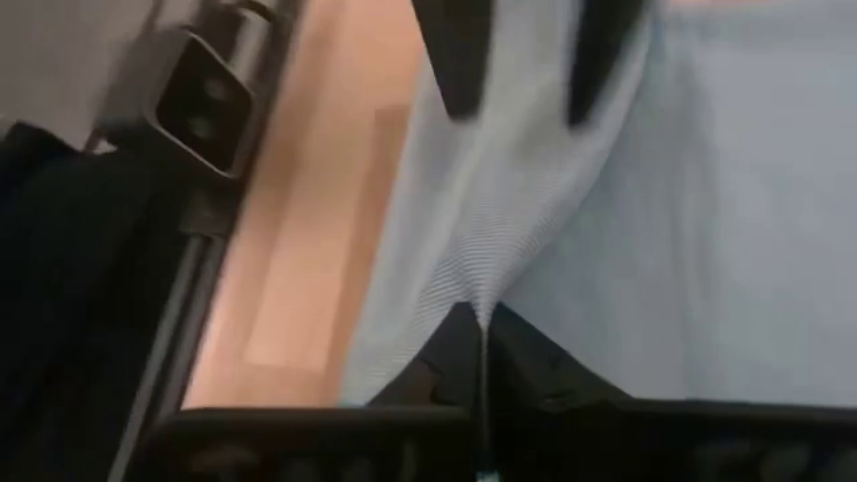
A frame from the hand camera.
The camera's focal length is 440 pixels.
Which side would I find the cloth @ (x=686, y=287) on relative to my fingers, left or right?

Right.

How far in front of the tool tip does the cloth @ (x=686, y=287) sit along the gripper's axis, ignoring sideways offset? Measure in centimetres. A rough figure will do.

About 2 cm.

